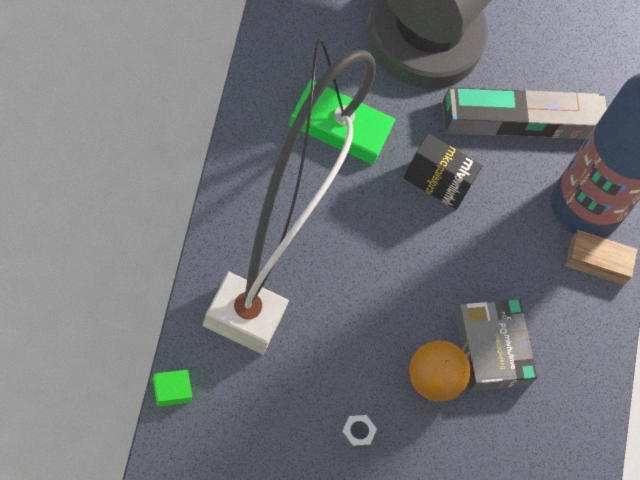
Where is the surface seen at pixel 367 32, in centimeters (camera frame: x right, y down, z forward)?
(5.6, -24.6, 187.6)

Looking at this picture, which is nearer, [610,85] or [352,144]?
[352,144]

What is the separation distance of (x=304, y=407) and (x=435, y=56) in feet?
1.482

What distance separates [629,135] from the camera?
1624 mm

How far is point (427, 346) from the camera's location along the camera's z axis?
168.4 centimetres

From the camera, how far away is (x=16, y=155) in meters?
2.622

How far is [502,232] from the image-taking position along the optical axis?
71.26 inches

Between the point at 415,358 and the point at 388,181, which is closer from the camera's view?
the point at 415,358

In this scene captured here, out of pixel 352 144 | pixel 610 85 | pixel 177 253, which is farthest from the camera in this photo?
pixel 177 253

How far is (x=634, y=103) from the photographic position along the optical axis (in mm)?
1610

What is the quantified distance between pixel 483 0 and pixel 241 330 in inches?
17.73

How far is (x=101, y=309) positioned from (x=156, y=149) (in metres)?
0.304

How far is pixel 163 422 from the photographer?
1.652 m

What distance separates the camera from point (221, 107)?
5.956ft

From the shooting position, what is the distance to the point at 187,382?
1.656 metres

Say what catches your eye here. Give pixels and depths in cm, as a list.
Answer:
- box [521,112]: 183.7 cm

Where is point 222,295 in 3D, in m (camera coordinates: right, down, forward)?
(-0.103, 0.059, 1.680)

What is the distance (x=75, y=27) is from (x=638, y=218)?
1.242 metres
